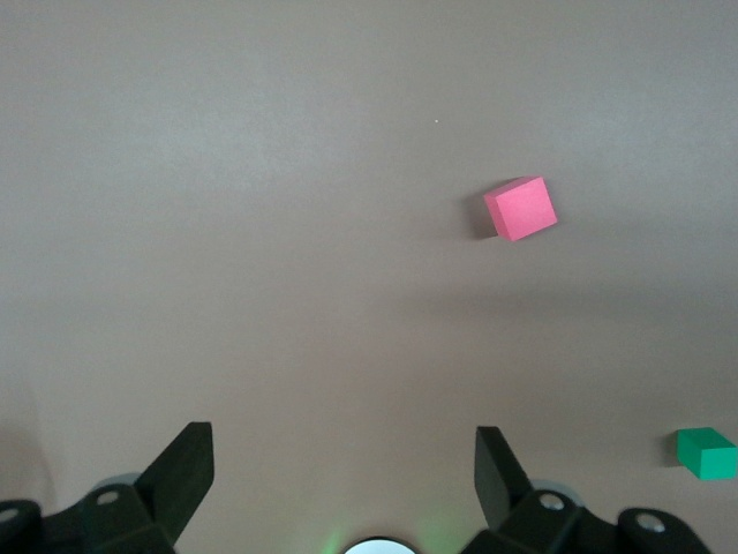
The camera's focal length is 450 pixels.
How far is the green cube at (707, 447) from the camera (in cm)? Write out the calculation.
True span ~ 7.3 cm
Opposite edges: (707, 427), (707, 479)
Apparent span = 479 - 427 = 52 px
Distance from the camera = focal length * true span / apparent span = 450 * 7.3 / 52 = 63.2 cm
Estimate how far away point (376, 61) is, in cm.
55.4
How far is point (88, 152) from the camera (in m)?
0.583
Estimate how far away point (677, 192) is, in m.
0.585
